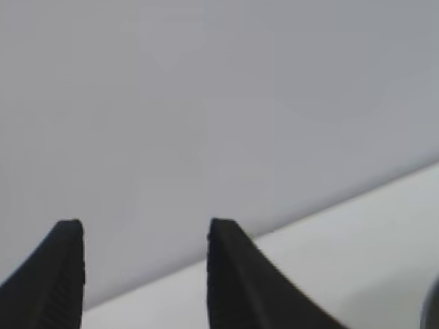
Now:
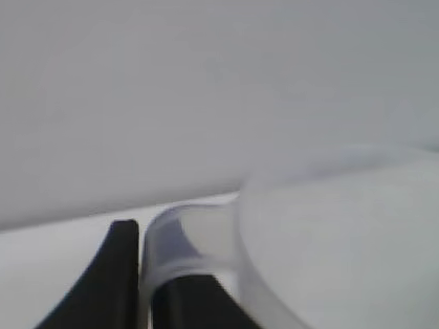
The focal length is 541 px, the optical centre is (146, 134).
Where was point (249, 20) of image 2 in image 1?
[154, 138]
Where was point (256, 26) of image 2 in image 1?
[160, 141]
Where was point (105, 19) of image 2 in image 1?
[46, 161]
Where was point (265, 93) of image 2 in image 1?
[179, 186]
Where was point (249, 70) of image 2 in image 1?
[163, 172]
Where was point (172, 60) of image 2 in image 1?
[102, 178]
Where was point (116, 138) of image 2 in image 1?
hidden
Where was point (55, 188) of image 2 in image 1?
hidden
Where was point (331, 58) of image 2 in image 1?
[221, 150]
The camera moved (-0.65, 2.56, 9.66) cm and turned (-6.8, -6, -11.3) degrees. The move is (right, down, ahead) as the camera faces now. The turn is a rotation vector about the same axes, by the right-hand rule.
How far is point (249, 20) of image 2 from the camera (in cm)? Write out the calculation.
In image 1: (154, 138)
Lens distortion: small
Without the rotation = (154, 138) rotated by (6.8, 6, 11.3) degrees = (216, 81)
Shift in y = 81 - 20 = 61 px
Pixels from centre = 81 - 134 = -53 px
Depth = (focal length * move down - pixels from centre * move ahead) / shift = (541 * 2.56 - (-53) * 9.66) / 61 = (1384.96 - (-511.98)) / 61 = 1896.94 / 61 = 31.1 cm
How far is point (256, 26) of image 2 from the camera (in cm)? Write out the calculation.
In image 1: (160, 141)
Lens distortion: small
Without the rotation = (160, 141) rotated by (6.8, 6, 11.3) degrees = (222, 85)
Shift in y = 85 - 26 = 59 px
Pixels from centre = 85 - 134 = -49 px
Depth = (focal length * move down - pixels from centre * move ahead) / shift = (541 * 2.56 - (-49) * 9.66) / 59 = (1384.96 - (-473.34)) / 59 = 1858.3 / 59 = 31.5 cm
